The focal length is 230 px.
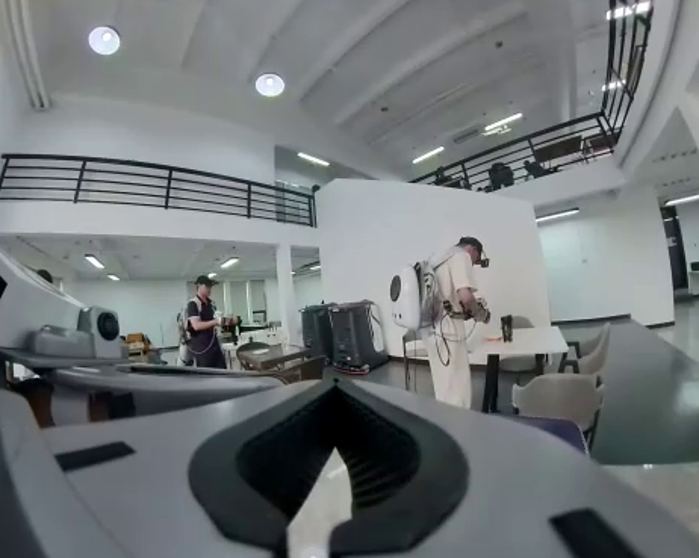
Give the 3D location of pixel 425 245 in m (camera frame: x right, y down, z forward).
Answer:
(1.093, -0.472, 3.157)

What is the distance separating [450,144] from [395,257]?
5.139 metres

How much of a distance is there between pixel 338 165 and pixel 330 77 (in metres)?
2.185

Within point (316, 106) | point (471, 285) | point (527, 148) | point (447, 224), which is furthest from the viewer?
point (316, 106)

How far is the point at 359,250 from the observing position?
159.13 inches

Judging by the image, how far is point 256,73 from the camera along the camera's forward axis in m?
3.679

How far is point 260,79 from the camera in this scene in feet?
9.900

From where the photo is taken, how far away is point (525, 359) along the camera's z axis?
1758 mm

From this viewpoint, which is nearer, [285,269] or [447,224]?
[447,224]

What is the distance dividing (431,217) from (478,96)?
177.46 inches

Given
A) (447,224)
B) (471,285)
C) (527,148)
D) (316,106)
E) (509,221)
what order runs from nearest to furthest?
(471,285) → (509,221) → (447,224) → (527,148) → (316,106)

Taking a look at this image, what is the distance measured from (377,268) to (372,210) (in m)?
1.003

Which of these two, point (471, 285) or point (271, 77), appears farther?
point (271, 77)

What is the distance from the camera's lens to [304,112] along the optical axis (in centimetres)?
504.3

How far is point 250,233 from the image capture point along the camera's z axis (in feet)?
13.209

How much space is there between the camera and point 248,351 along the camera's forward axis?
252.4 centimetres

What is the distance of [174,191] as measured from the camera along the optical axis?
3.212 metres

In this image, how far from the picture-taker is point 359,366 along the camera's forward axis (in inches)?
129.60

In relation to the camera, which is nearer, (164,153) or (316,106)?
(164,153)

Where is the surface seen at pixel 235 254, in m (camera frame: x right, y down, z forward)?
(-2.494, -0.523, 4.635)

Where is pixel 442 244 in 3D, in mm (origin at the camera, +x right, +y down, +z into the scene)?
(1276, -472, 2988)

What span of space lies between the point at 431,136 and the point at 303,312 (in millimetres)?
6249

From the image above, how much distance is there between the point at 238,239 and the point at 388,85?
15.527 ft
